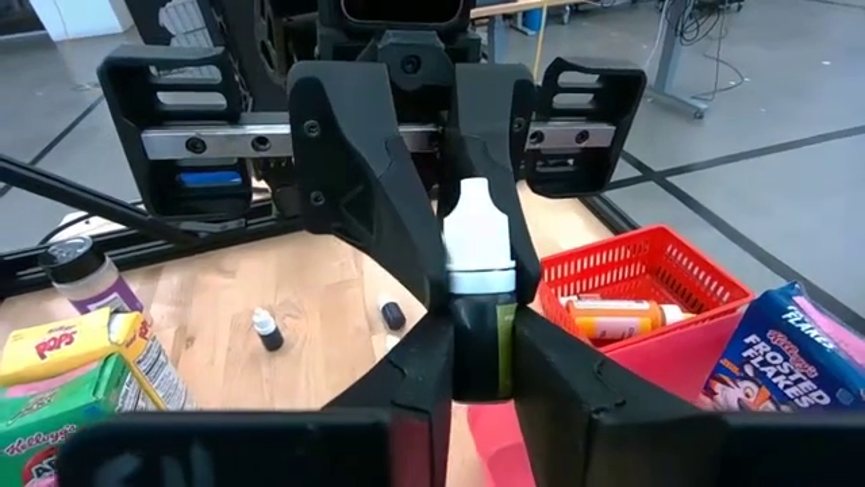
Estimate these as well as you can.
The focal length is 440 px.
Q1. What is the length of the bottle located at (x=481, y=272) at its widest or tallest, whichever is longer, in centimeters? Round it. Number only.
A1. 5

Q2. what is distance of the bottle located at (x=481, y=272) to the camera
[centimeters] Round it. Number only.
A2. 9

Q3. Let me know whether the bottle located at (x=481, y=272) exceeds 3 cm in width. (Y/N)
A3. N.

